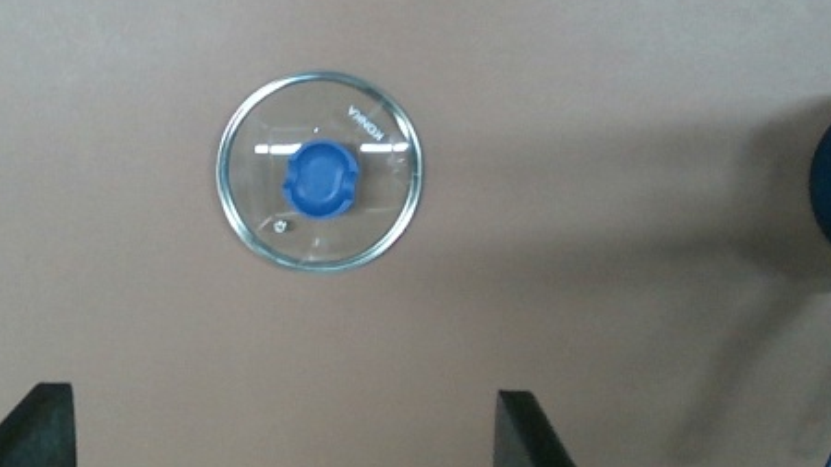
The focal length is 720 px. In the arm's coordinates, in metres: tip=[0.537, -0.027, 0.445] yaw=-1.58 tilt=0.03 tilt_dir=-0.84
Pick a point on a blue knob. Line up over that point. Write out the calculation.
Blue knob: pixel (322, 170)
Going straight down, the gripper lands at: (307, 208)
Offset right in the image: about 0.012 m
Offset up in the image: about 0.028 m
Image right, in the arm's axes = (cos(yaw), sin(yaw)) = (cos(-1.58), sin(-1.58)) = (-0.009, -1.000)
Image up, in the arm's axes = (-sin(yaw), cos(yaw)) = (1.000, -0.009)
Move = offset right * image right + offset up * image up = 0.012 * (-0.009, -1.000) + 0.028 * (1.000, -0.009) = (0.028, -0.012) m
New position = tip + move = (0.537, -0.027) + (0.028, -0.012) = (0.565, -0.039) m
Length of the move = sqrt(0.028^2 + (-0.012)^2) = 0.030 m
Lined up to begin with (within 0.02 m)? 0.030 >= 0.02, so no
